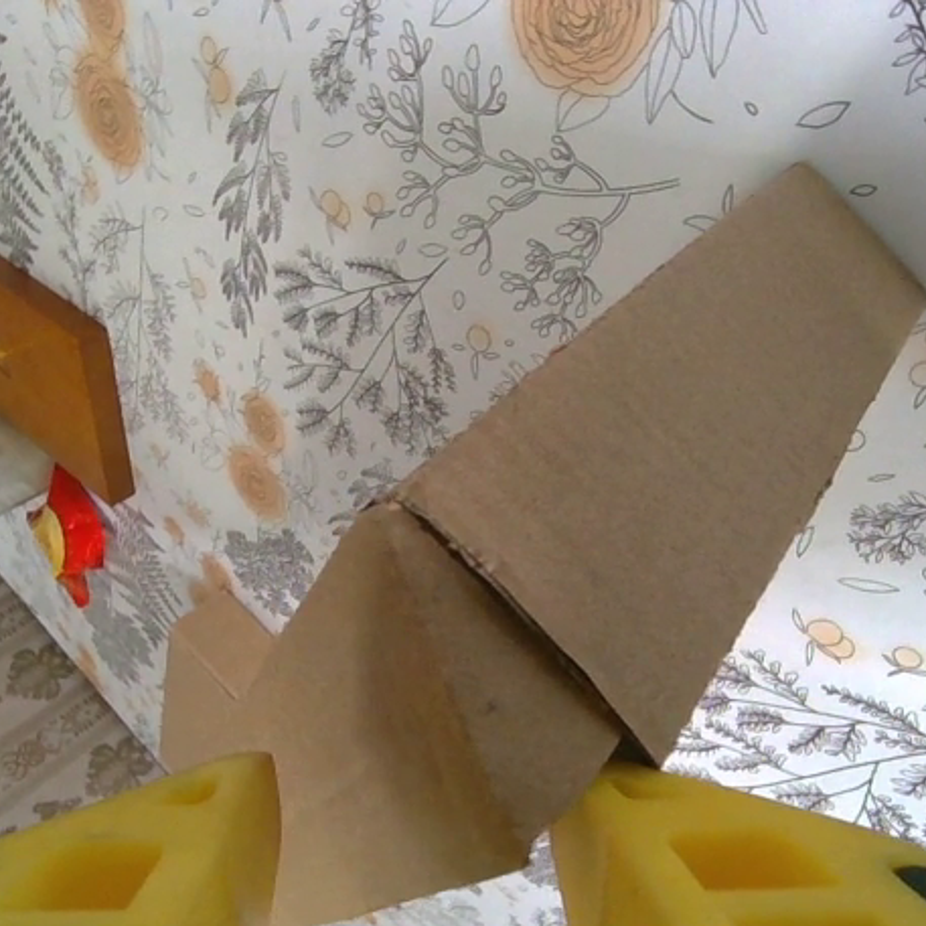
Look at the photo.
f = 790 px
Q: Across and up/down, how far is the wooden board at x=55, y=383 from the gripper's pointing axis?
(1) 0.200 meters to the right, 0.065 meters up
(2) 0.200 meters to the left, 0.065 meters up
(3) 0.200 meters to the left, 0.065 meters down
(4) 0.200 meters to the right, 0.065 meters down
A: 3
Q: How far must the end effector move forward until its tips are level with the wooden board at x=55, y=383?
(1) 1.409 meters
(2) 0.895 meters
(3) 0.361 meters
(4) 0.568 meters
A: 3
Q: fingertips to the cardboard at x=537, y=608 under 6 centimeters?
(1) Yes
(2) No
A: 1
